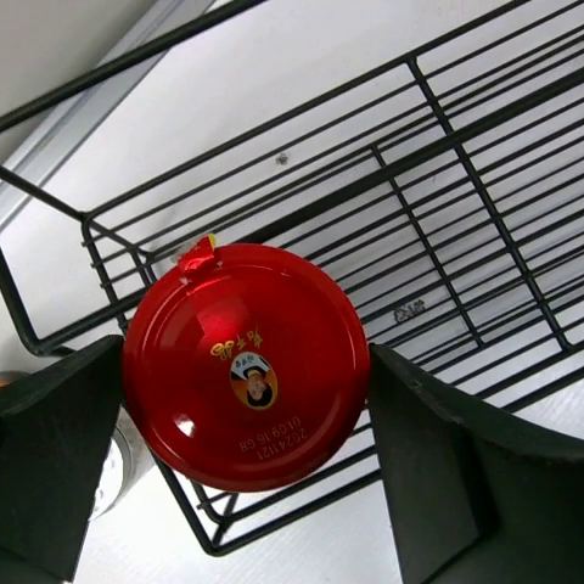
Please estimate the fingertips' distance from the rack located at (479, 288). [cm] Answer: 30.6
